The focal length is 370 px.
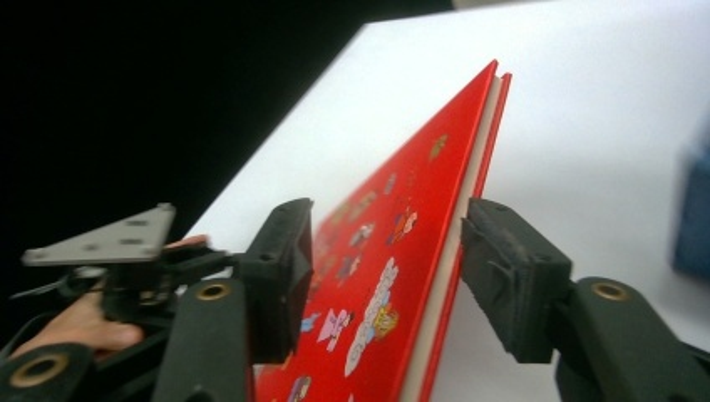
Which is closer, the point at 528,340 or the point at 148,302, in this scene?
the point at 528,340

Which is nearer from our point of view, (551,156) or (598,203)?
(598,203)

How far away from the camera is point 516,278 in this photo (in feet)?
0.235

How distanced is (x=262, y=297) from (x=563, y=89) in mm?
333

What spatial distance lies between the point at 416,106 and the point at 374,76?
0.114 m

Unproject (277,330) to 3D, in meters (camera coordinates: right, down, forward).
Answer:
(-0.015, 0.026, 0.073)

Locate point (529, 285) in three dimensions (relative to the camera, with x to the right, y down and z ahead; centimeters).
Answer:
(3.3, 1.6, 6.9)

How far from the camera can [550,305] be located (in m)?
0.070

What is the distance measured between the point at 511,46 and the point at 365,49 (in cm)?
23.4

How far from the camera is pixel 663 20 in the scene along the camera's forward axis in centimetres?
30.2

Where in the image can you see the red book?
(394,277)

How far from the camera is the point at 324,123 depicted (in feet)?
1.590

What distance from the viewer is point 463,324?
9.52 inches

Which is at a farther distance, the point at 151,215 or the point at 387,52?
the point at 387,52

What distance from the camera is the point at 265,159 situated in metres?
0.507

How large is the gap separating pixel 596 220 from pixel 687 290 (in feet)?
0.194

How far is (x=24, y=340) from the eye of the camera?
311 mm

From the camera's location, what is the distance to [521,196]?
274mm
